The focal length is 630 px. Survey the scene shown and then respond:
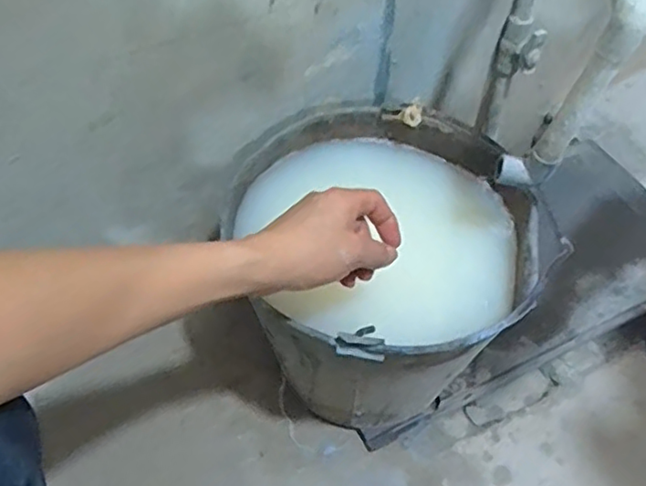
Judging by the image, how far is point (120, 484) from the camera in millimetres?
698

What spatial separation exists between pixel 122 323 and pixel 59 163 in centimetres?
32.0

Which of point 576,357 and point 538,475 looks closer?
point 538,475

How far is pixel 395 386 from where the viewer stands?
63.7 cm

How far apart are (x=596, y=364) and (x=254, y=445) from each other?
467mm

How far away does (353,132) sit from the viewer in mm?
717

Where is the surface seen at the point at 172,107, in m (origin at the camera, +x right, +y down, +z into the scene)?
(-0.156, -0.141, 0.658)

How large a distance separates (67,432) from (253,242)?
44.5 centimetres

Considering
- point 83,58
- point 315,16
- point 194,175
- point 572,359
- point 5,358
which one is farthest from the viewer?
point 572,359

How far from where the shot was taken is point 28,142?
1.922ft

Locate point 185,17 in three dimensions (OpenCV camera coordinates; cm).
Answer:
(-13.0, -21.3, 59.7)

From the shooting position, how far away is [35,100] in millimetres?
561

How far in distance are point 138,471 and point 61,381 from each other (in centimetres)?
15.8

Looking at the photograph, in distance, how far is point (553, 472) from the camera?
75.5cm

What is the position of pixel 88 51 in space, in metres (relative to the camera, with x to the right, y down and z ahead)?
(-0.208, -0.170, 0.561)

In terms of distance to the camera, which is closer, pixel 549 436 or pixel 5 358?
pixel 5 358

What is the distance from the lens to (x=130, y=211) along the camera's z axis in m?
0.730

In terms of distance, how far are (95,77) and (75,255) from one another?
0.284 m

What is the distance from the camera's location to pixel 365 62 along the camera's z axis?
0.788 m

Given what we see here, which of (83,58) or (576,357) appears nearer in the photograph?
(83,58)

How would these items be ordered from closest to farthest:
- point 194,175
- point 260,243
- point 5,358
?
point 5,358 < point 260,243 < point 194,175

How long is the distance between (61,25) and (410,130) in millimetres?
368

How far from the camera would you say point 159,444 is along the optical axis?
2.406 feet
